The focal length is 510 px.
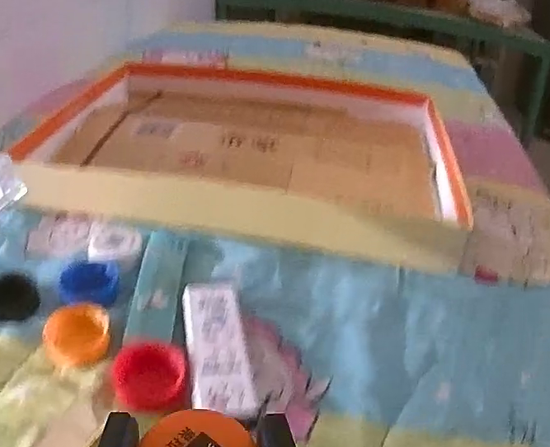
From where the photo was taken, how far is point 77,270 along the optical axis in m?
0.249

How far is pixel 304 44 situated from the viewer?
0.714m

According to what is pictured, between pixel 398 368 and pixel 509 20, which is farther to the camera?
pixel 509 20

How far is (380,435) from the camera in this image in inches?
7.56

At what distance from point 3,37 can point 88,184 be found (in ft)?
0.856

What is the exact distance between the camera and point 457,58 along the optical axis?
2.515 feet

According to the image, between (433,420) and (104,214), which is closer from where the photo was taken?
(433,420)

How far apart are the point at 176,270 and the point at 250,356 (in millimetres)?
64

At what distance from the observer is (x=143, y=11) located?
0.754 metres

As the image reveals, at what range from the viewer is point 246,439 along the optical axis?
10.7 cm

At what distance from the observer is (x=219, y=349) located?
0.212 meters

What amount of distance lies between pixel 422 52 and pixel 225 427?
2.545 ft

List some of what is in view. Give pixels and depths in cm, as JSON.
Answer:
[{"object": "orange cap", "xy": [77, 331], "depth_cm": 21.7}, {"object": "white carton", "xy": [218, 346], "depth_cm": 21.3}, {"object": "blue cap", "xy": [89, 282], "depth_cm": 25.2}, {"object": "red cap", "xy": [151, 374], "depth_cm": 20.4}, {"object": "black cap", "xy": [12, 296], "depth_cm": 23.1}]

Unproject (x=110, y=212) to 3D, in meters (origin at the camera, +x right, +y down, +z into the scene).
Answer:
(-0.101, -0.008, 0.304)

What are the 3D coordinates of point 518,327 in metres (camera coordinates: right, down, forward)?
(0.135, 0.052, 0.254)

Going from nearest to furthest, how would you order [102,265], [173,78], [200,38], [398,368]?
[398,368]
[102,265]
[173,78]
[200,38]

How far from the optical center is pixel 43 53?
0.501 metres

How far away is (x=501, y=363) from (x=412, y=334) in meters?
0.049
